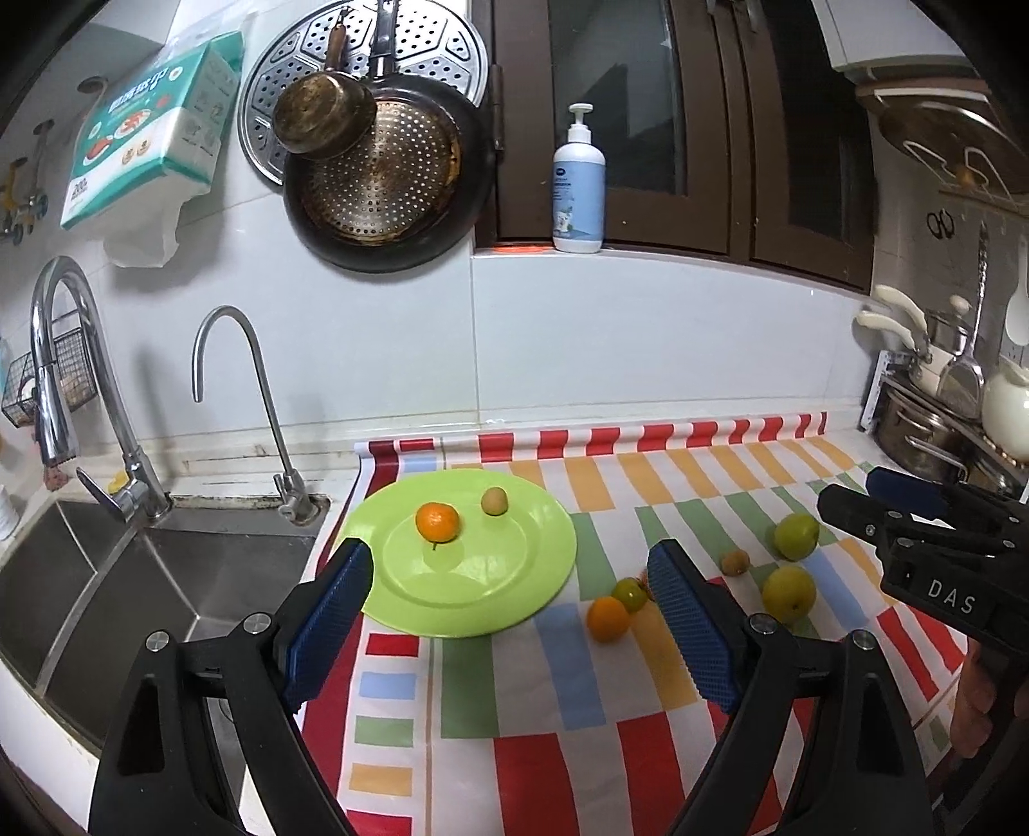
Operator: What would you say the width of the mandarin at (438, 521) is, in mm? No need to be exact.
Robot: To grasp the mandarin at (438, 521), the gripper must open about 41 mm.
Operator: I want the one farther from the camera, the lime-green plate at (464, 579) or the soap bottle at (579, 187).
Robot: Depth comparison of the lime-green plate at (464, 579) and the soap bottle at (579, 187): the farther is the soap bottle.
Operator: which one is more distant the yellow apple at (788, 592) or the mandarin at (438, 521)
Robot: Measured from the camera, the farther of the yellow apple at (788, 592) and the mandarin at (438, 521) is the mandarin.
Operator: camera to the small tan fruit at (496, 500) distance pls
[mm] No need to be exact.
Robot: Seen from the camera, the small tan fruit at (496, 500) lies at a depth of 386 mm.
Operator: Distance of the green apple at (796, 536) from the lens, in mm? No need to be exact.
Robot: The estimated depth of the green apple at (796, 536) from the camera is 297 mm.
